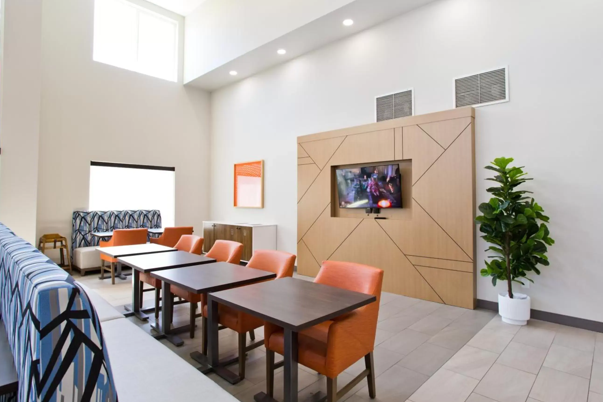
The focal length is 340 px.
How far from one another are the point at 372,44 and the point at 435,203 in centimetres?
291

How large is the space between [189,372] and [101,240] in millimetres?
6005

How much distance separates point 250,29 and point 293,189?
3277 millimetres

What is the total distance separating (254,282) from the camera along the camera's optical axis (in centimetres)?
281

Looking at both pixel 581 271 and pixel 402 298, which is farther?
pixel 402 298

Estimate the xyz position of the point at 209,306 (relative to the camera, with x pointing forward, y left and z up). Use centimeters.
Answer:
(260, 70, -80)

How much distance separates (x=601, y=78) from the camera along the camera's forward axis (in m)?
3.65

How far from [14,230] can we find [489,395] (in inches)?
249

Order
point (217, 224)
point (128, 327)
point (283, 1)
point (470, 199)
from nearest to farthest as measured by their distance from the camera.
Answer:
point (128, 327) → point (470, 199) → point (283, 1) → point (217, 224)

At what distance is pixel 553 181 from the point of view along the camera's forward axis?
3934mm

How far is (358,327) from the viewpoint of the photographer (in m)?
2.17

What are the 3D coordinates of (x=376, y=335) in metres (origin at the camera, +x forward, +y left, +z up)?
(3.57, -0.78, -1.40)

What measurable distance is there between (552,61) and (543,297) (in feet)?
9.05

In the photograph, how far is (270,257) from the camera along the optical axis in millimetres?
3314

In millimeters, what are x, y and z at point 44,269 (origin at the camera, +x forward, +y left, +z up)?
(1140, 860, -228)

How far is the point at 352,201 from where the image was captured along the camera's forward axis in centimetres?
572

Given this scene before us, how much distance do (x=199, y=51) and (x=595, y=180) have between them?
787 centimetres

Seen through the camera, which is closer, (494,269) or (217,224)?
(494,269)

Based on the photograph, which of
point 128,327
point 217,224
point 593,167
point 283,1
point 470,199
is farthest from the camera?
point 217,224

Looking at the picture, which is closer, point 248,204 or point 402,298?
point 402,298

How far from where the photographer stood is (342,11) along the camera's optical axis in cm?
518

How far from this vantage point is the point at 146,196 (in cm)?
811

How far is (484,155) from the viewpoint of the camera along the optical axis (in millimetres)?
4452
